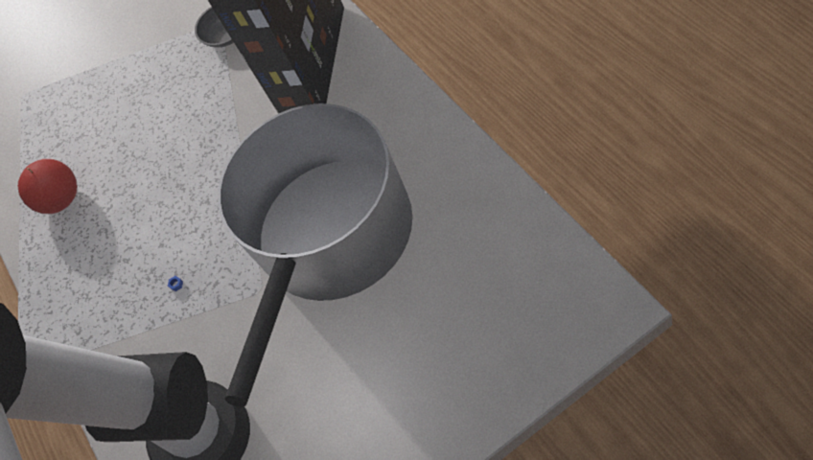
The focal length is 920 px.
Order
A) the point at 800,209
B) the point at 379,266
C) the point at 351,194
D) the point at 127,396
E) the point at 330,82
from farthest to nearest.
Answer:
the point at 800,209 > the point at 330,82 > the point at 351,194 > the point at 379,266 > the point at 127,396

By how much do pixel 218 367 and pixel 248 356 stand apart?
0.585ft

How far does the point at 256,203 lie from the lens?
111.4 cm

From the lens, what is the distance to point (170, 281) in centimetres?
112.1

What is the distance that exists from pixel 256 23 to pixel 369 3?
1249 millimetres

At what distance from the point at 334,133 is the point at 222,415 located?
0.35 meters

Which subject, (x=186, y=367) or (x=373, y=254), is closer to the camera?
(x=186, y=367)

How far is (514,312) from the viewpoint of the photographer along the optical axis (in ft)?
3.26

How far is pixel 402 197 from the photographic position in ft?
3.42

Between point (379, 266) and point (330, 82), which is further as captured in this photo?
point (330, 82)

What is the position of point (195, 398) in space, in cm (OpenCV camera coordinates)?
(-20.9, 16.6, 90.5)

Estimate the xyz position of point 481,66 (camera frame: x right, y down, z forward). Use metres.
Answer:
(0.169, -0.366, 2.054)

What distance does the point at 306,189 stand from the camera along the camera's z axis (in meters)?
1.14

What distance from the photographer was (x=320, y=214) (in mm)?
1119

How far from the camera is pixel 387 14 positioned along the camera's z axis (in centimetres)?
220.7

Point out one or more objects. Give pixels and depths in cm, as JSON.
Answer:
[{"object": "pot", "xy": [309, 208], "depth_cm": 112.7}]

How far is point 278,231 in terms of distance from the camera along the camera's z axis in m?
1.12

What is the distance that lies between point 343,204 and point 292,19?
0.23 m
